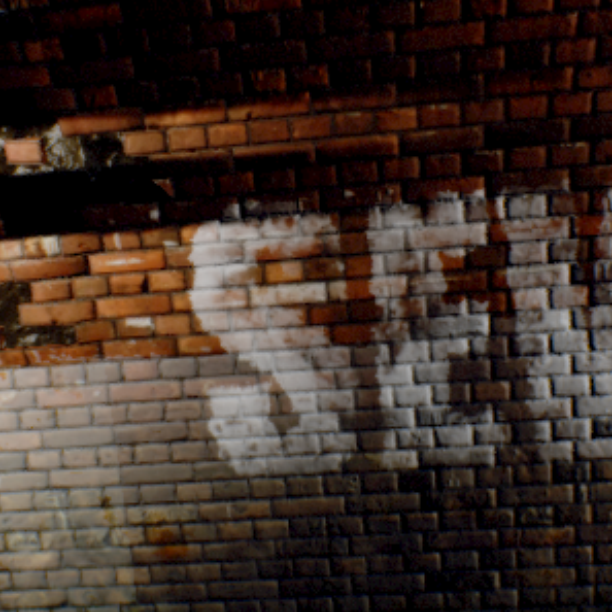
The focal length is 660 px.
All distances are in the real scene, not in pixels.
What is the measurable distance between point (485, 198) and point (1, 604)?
2.74 metres

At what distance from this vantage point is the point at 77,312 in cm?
266

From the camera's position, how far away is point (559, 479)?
2820 mm

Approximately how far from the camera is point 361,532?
2914 mm

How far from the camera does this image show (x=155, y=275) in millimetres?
2635

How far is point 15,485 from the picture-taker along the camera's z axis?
9.57 feet

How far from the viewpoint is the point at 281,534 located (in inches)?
115

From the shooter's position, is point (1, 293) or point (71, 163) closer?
point (71, 163)

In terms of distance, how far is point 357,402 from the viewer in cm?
276

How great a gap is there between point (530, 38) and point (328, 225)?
987 mm

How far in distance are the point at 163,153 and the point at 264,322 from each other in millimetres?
778

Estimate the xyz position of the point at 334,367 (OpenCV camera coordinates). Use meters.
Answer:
(0.12, 0.24, 2.73)

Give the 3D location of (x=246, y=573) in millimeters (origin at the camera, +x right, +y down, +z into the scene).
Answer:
(-261, 1140, 2981)

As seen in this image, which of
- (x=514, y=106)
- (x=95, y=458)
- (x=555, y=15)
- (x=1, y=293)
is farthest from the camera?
(x=95, y=458)

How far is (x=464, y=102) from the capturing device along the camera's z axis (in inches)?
92.8

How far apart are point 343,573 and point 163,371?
116 centimetres

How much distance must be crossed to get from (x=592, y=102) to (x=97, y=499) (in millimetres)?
2554

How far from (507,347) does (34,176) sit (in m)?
1.98

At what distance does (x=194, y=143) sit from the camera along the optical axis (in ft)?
8.00

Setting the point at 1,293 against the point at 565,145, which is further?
the point at 1,293

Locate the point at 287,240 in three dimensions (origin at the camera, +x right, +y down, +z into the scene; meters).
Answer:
(-0.07, -0.27, 2.57)

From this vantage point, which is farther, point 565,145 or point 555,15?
point 565,145

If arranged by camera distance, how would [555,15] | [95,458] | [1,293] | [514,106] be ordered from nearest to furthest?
1. [555,15]
2. [514,106]
3. [1,293]
4. [95,458]
